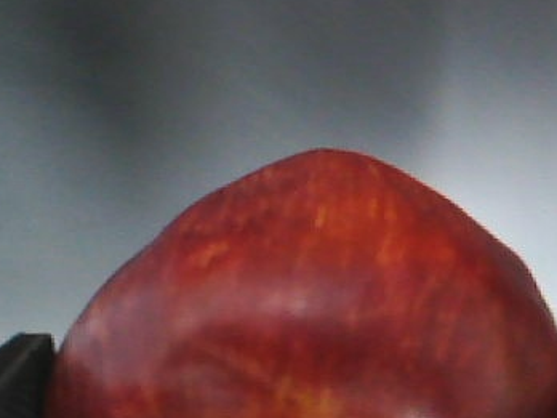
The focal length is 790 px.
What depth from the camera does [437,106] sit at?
20.6 cm

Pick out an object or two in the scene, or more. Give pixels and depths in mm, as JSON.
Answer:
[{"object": "apple", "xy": [308, 300], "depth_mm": 96}]

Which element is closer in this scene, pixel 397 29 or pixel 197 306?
pixel 197 306

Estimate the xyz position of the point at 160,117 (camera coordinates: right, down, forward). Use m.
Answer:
(-0.030, -0.024, 0.210)

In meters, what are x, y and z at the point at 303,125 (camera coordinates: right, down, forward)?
(0.007, -0.022, 0.209)

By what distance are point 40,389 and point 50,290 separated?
113mm

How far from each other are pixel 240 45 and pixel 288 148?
2.9cm

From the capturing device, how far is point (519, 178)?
20.9 cm

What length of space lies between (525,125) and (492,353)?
0.396 feet

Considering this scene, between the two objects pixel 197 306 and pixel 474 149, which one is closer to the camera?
pixel 197 306

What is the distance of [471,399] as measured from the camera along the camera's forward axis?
0.094 metres

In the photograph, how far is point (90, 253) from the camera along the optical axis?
21.9cm

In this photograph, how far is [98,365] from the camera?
10.4cm

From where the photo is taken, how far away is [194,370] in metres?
0.095

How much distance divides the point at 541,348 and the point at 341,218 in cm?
3.2

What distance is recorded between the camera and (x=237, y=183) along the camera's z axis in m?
0.120

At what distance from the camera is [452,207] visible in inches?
4.60
